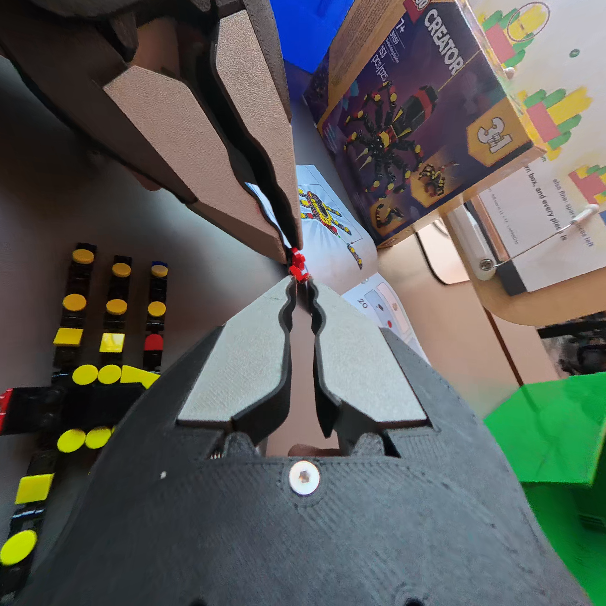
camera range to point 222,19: 0.093 m
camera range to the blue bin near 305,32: 0.272 m
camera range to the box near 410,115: 0.212 m
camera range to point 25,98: 0.142 m
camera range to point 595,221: 0.223 m
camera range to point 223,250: 0.179 m
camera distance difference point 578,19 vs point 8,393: 0.122 m
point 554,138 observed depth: 0.229 m
